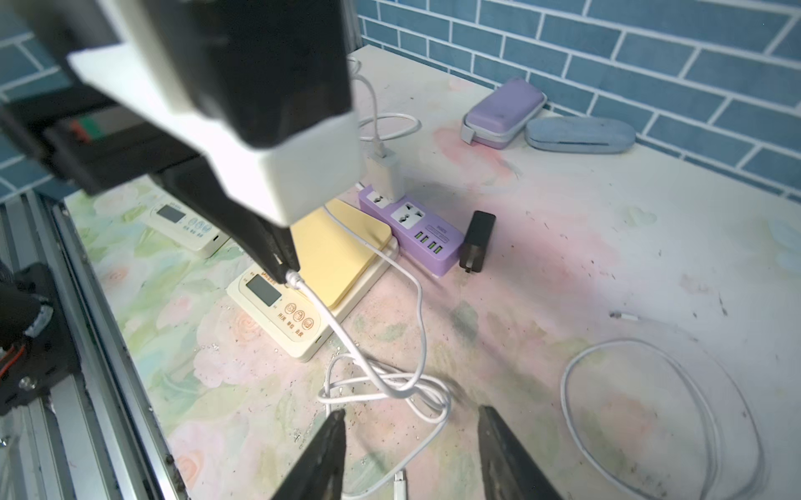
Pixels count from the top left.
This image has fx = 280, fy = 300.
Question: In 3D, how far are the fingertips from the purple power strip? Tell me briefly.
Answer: I estimate 0.260 m.

